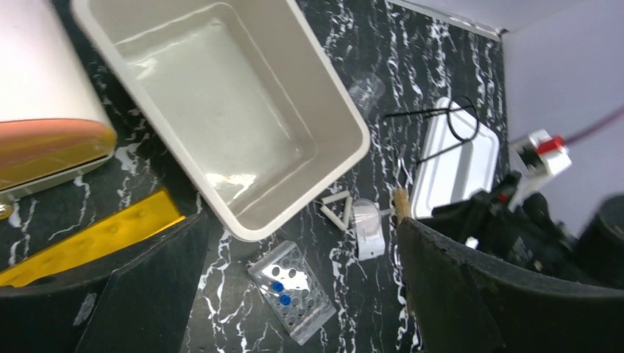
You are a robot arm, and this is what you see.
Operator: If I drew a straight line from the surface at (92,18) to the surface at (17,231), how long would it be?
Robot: Around 25.4 cm.
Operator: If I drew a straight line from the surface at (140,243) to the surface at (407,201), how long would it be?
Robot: Around 56.1 cm.
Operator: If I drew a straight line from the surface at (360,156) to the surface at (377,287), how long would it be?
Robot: Around 29.3 cm.
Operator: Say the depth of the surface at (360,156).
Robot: I'd say 39.9 cm.
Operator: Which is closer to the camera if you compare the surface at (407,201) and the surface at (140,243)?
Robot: The surface at (140,243) is nearer.
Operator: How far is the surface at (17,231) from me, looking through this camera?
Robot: Maybe 35.2 cm.
